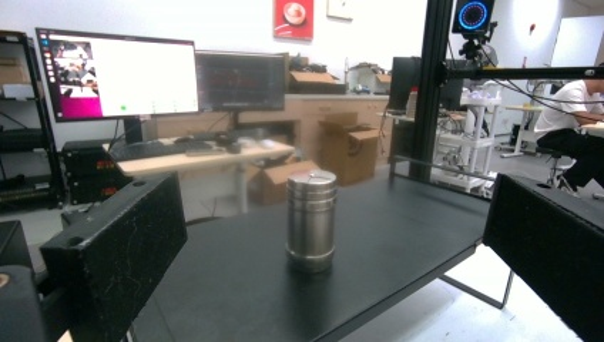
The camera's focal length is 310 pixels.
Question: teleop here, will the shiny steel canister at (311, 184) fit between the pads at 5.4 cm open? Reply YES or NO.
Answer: YES

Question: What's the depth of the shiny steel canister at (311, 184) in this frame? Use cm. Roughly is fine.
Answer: 24

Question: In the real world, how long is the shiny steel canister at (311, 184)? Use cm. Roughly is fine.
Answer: 8

